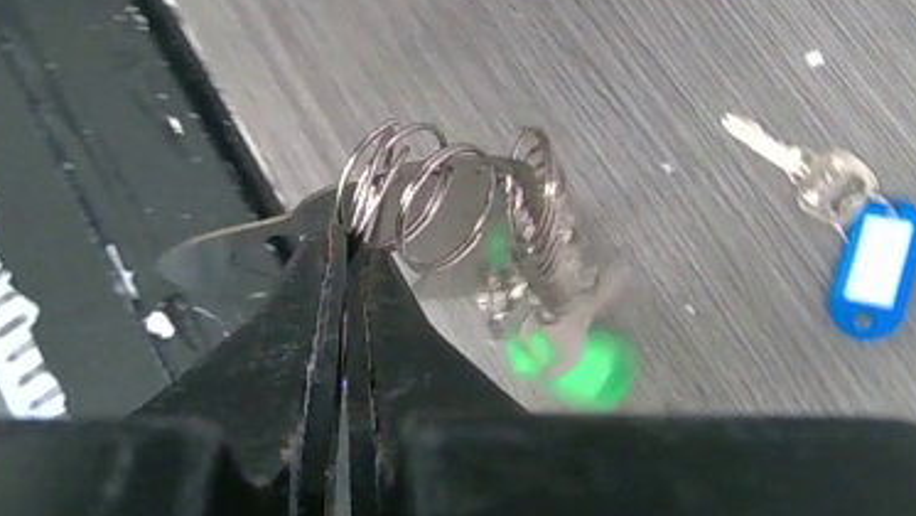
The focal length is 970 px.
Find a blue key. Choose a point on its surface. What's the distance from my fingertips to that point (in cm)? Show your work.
Where the fingertips would meet: at (344, 260), depth ≈ 14.9 cm
Blue key: at (885, 249), depth ≈ 30.3 cm
Ahead = object depth - fingertip depth = 30.3 - 14.9 = 15.4 cm
Right of the fingertips ≈ 16.9 cm
Down from the fingertips ≈ 1.6 cm
Total distance = √(ahead² + right² + down²) = √(15.4² + 16.9² + 1.6²) = 22.9 cm
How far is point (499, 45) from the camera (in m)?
0.355
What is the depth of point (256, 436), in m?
0.075
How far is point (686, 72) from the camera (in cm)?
33.7
